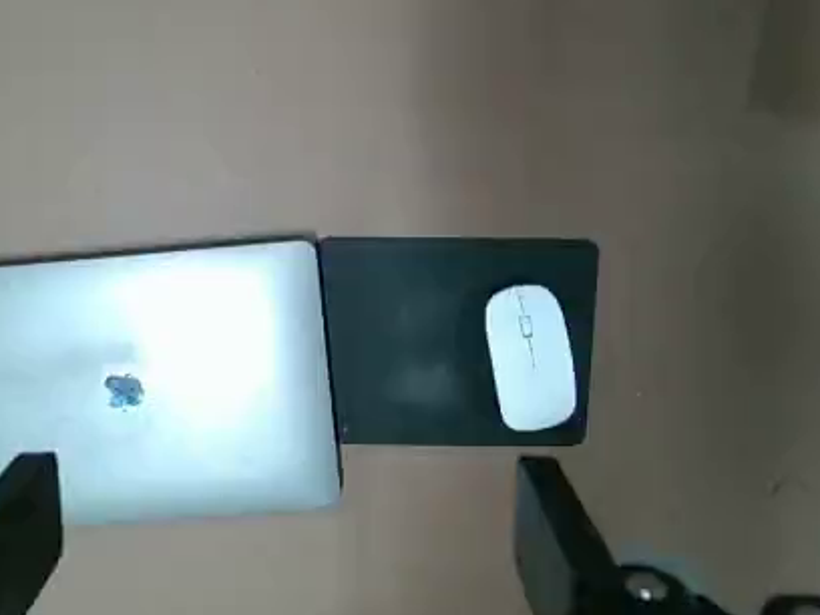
Are my finger tips less than 20 cm off from the silver laptop? (yes/no)

no

